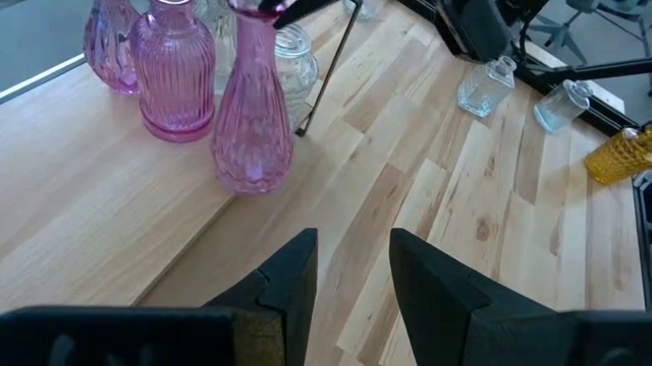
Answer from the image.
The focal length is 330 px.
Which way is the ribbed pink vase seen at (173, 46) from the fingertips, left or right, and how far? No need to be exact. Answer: left: 12 cm
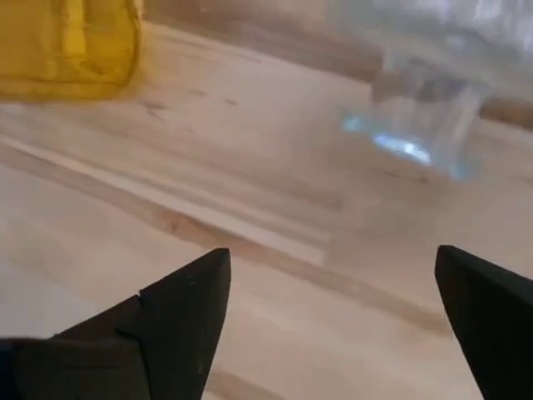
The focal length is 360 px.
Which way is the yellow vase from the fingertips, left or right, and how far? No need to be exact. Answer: left: 11 cm
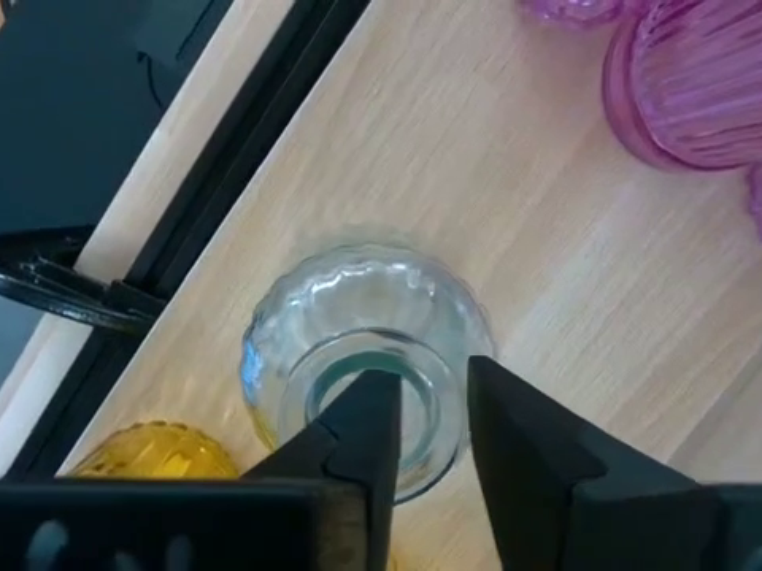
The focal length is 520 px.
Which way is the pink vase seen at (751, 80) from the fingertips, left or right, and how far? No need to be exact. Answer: right: 7 cm
